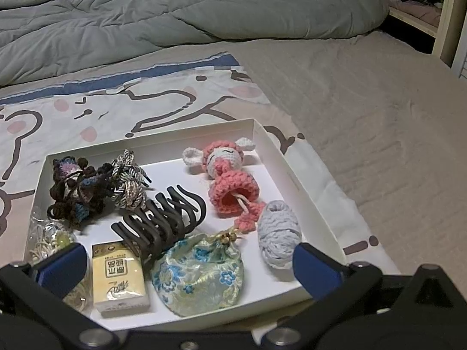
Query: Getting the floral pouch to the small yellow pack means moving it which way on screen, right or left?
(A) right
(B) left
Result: (B) left
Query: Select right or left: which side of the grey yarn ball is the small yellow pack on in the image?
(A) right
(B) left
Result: (B) left
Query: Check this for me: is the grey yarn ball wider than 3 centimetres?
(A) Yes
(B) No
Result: (A) Yes
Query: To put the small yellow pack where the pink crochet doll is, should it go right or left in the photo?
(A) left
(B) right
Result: (B) right
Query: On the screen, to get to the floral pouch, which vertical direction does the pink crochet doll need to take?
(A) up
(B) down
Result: (B) down
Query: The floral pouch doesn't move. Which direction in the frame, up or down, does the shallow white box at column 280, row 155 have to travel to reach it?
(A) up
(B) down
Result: (B) down
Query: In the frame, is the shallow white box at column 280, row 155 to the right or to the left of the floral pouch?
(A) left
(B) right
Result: (B) right
